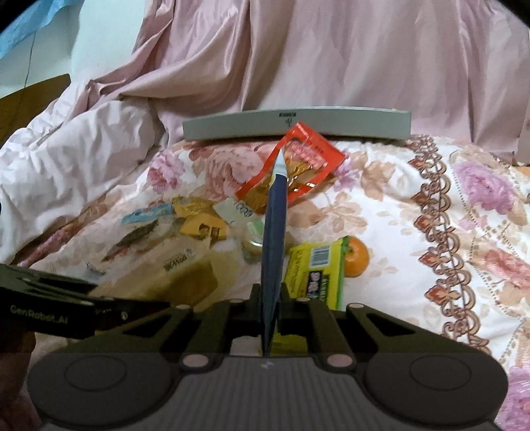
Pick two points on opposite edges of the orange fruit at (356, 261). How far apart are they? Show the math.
True size ≈ 3.3 cm
Edge pixels: (355, 277), (359, 239)
Apparent size = √((359 - 355)² + (277 - 239)²) = 38 px
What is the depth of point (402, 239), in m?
0.227
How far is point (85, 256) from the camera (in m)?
0.260
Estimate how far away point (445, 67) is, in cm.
36.7
